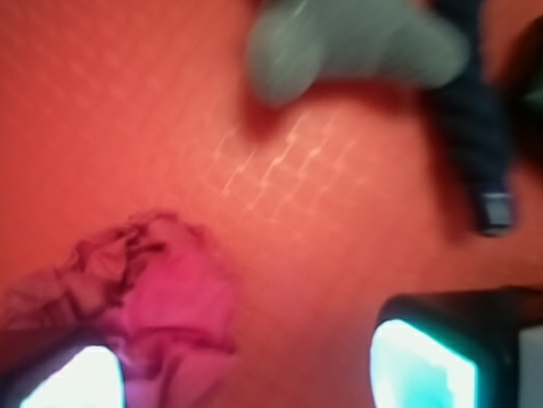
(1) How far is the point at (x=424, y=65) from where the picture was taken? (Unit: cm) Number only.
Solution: 8.2
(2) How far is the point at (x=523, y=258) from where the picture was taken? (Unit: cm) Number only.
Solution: 10.2
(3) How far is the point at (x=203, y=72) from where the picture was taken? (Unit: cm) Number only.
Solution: 9.5
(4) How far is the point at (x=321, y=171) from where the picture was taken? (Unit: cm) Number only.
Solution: 9.7
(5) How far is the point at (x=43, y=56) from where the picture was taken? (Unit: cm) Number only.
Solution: 9.1
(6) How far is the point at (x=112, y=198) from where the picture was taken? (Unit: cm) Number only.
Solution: 9.0
